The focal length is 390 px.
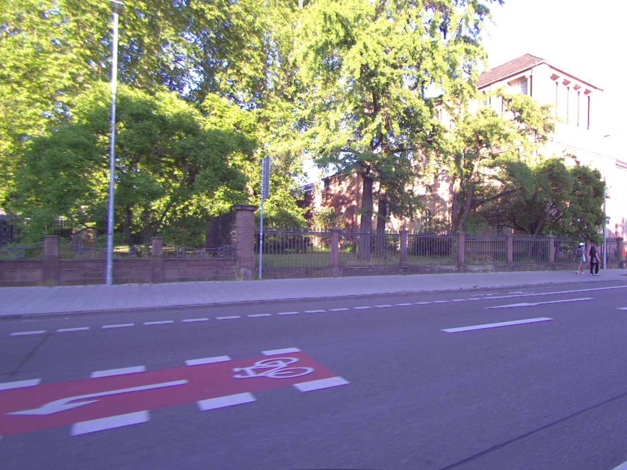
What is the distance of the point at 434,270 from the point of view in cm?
1879

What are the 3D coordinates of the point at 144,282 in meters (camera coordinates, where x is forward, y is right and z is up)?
(13.06, -5.53, -1.50)

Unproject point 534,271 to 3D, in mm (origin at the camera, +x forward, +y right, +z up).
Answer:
(19350, 11501, -1822)

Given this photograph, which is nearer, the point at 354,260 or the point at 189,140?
the point at 189,140

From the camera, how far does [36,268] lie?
12410 millimetres

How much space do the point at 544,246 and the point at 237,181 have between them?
20662 millimetres

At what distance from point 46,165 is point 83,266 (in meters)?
3.13

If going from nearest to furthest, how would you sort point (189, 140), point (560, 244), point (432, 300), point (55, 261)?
point (432, 300) < point (55, 261) < point (189, 140) < point (560, 244)

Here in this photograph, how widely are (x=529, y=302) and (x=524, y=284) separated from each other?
6.11 metres

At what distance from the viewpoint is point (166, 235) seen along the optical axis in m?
16.2

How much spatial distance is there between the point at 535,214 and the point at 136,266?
24.0 metres

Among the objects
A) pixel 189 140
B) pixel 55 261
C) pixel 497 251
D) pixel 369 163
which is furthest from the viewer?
pixel 497 251

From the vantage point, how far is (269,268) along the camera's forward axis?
15.4 m

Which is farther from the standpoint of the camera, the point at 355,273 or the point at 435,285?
the point at 355,273

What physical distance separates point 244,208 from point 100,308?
22.4 ft

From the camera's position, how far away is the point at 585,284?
595 inches

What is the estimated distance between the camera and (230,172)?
51.1ft

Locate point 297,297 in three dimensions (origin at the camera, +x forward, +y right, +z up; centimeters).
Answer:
(1096, -45, -171)

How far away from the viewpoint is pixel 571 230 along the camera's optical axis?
81.0ft

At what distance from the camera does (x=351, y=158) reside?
1776cm

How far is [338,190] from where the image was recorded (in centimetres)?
4881

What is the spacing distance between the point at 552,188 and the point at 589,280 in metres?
11.2

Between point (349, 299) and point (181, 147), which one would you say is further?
point (181, 147)
